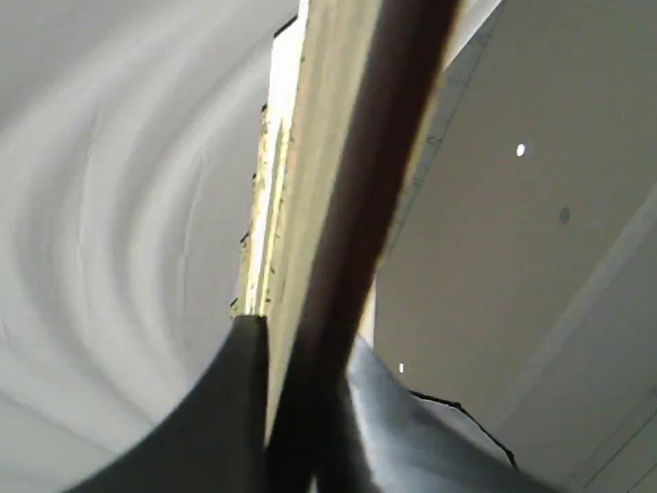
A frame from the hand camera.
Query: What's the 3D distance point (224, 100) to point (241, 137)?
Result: 10.3 centimeters
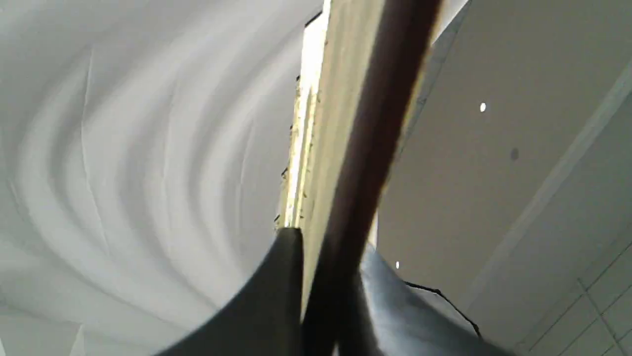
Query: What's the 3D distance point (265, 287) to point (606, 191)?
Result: 335.6 centimeters
